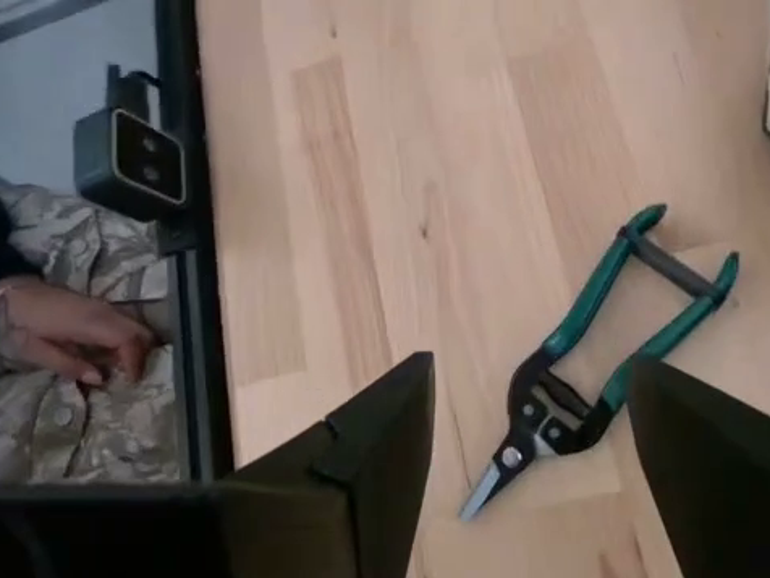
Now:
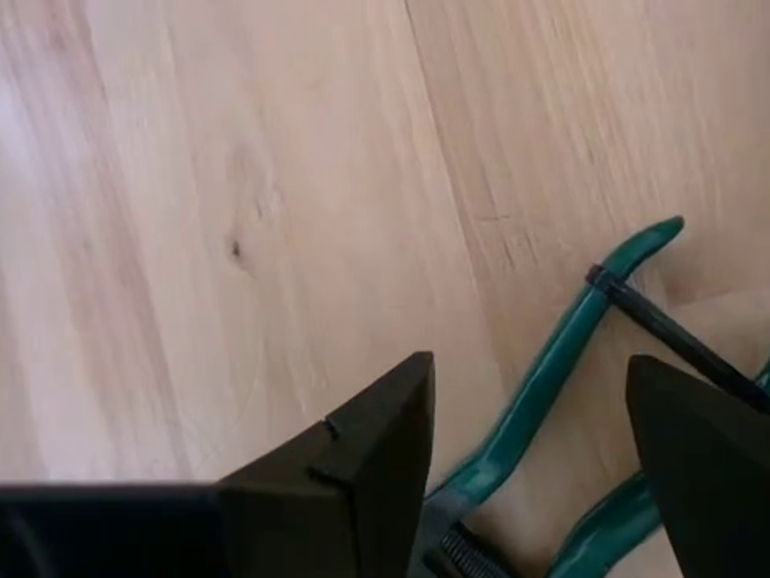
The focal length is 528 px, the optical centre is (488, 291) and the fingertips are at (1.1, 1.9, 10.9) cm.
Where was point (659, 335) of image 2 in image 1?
[657, 264]
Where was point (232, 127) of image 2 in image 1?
[425, 171]
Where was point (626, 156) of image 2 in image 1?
[636, 175]
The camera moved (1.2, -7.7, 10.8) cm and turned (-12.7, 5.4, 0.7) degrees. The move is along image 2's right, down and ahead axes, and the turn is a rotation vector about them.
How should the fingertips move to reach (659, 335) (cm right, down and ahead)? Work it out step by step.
Same point in image 1: (657, 264)
Lens distortion: small
With the camera's turn undone = (657, 264) rotated by (12.7, -5.4, -0.7) degrees = (607, 144)
Shift in y = 144 − 335 = -191 px
Pixels from centre = 144 − 291 = -147 px
Depth = (focal length × move down − pixels from centre × move ahead) / shift = (528 × (-7.7) − (-147) × 10.8) / (-191) = (-4065.6 − (-1587.6)) / (-191) = -2478 / (-191) = 13.0 cm
Right of the camera = (x − centre x) × depth / focal length = (659 − 488) × 13.0 / 528 = 4.2 cm
Down from the camera = (y − centre y) × depth / focal length = (335 − 291) × 13.0 / 528 = 1.1 cm
Offset = (right, down, depth) − fingertips = (4.2, 1.1, 13.0) − (1.1, 1.9, 10.9) = (3.1, -0.8, 2.1) cm
Between the fingers? no
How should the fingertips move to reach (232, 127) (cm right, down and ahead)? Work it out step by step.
Same point in image 1: (425, 171)
Lens distortion: small
With the camera's turn undone = (425, 171) rotated by (12.7, -5.4, -0.7) degrees = (364, 37)
Shift in x = 364 − 232 = 132 px
Pixels from centre = 364 − 488 = -124 px
Depth = (focal length × move right − pixels from centre × move ahead) / shift = (528 × 1.2 − (-124) × 10.8) / 132 = (633.6 − (-1339.2)) / 132 = 1972.8 / 132 = 14.9 cm
Right of the camera = (x − centre x) × depth / focal length = (232 − 488) × 14.9 / 528 = -7.2 cm
Down from the camera = (y − centre y) × depth / focal length = (127 − 291) × 14.9 / 528 = -4.6 cm
Offset = (right, down, depth) − fingertips = (-7.2, -4.6, 14.9) − (1.1, 1.9, 10.9) = (-8.3, -6.5, 4.0) cm
Between the fingers? no
